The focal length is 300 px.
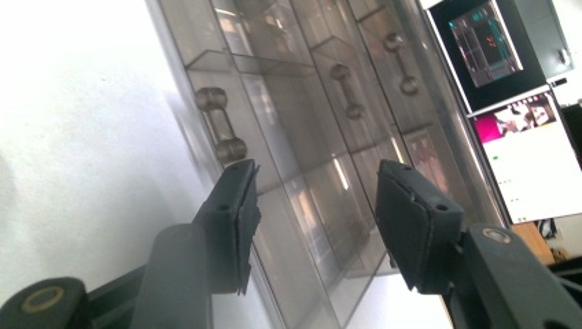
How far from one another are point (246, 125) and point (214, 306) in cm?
7.5

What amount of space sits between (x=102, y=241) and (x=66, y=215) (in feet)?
0.043

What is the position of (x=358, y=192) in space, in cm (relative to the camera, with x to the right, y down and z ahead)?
(4.4, 1.8, 19.1)

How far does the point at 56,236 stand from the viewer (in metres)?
0.086

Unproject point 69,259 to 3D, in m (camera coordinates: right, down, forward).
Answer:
(-0.065, 0.028, 0.087)

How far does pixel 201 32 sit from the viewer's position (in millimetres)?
136

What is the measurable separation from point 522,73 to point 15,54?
1552 mm

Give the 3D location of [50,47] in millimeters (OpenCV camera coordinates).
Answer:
(-82, -40, 101)

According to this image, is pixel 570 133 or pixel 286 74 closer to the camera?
pixel 286 74

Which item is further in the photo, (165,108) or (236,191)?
(165,108)

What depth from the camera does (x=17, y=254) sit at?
0.078 metres

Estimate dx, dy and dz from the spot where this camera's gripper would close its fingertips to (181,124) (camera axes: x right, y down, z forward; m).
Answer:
(-0.059, -0.025, 0.024)

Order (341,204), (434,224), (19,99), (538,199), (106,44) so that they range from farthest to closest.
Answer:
(538,199) → (341,204) → (106,44) → (19,99) → (434,224)

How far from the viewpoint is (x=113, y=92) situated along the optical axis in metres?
0.115

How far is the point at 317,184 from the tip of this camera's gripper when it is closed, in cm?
9.1

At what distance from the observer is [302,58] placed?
191 millimetres

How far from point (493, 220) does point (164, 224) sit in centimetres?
15.8

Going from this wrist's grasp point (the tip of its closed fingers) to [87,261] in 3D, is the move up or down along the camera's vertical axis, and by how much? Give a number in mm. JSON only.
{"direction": "down", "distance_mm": 23}

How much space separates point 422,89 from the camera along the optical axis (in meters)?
0.162

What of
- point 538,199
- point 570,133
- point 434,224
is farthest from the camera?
point 538,199

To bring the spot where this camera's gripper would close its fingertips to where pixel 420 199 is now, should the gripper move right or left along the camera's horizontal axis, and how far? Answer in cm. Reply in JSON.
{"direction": "right", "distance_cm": 2.2}

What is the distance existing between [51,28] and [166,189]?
69 millimetres

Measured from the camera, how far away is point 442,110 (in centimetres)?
15.9

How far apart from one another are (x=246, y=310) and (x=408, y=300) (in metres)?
0.220

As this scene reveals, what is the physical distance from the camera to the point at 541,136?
121.0cm

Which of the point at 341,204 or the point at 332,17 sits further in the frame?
the point at 341,204

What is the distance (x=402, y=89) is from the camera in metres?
0.167
